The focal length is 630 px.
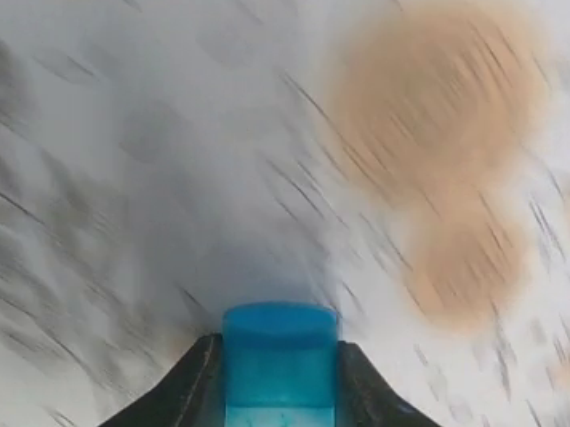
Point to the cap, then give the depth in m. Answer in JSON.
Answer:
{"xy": [280, 375], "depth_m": 0.131}

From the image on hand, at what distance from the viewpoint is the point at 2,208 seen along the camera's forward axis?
0.131 metres

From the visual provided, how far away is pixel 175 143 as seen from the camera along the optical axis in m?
0.130

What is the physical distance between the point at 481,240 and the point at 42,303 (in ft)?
0.336

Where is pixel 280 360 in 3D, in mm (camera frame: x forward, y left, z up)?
(131, 1, -31)

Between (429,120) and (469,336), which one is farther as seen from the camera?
(469,336)

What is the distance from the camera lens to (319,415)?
13.4 centimetres

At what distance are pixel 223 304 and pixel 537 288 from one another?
0.078m

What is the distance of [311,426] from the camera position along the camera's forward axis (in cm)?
13.4

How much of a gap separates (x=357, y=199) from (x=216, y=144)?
3.3 centimetres

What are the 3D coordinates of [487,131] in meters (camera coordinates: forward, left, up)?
(0.137, -0.044, 0.017)

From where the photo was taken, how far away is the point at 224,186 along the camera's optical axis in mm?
135

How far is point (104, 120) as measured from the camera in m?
0.126

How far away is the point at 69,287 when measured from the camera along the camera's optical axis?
14.0 cm

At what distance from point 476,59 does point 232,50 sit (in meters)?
0.049

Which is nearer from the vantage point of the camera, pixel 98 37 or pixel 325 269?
pixel 98 37

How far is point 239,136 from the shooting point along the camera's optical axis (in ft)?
0.430
